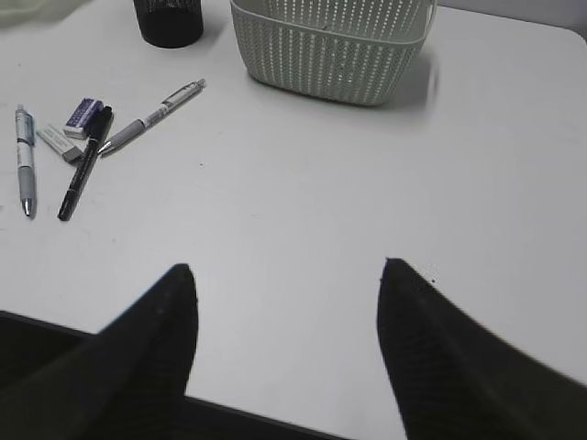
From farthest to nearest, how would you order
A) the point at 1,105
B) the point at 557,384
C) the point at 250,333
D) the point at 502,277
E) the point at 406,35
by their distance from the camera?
the point at 406,35
the point at 1,105
the point at 502,277
the point at 250,333
the point at 557,384

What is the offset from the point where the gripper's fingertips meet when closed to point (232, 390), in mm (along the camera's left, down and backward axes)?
(42, 104, -191)

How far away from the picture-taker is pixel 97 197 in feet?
1.32

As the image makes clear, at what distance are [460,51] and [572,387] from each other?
0.57m

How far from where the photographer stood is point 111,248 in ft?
1.22

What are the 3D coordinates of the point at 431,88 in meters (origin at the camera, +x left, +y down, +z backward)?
(-0.157, -0.133, -0.521)

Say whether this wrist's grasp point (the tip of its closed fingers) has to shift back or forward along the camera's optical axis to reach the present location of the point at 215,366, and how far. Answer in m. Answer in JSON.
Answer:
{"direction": "forward", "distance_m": 0.200}

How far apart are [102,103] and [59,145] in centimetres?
6.3

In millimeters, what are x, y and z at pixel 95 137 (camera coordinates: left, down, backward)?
(194, -65, -439)

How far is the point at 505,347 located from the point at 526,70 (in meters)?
0.56

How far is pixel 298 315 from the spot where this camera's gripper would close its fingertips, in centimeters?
23.3

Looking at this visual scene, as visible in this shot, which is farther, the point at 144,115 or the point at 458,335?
the point at 144,115

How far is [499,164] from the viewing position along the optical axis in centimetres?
45.4

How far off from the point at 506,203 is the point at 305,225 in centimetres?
19.1

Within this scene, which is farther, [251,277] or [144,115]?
[144,115]

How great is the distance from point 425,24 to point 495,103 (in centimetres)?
12.4

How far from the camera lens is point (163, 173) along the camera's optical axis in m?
0.42

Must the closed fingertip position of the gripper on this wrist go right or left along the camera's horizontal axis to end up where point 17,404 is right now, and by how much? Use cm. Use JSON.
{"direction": "left", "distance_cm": 3.6}

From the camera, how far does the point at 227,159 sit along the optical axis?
43.8 centimetres

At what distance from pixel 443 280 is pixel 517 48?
0.37 meters

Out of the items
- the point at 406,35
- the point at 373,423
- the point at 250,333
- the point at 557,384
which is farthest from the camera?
the point at 406,35

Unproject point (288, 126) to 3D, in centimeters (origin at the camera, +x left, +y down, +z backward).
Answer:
(0.8, -8.0, -47.1)

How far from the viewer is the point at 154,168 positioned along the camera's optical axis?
0.43 m

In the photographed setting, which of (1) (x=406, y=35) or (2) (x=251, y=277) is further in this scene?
(1) (x=406, y=35)

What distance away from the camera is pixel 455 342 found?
0.266ft

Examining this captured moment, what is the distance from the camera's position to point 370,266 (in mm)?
374

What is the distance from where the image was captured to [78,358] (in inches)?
2.93
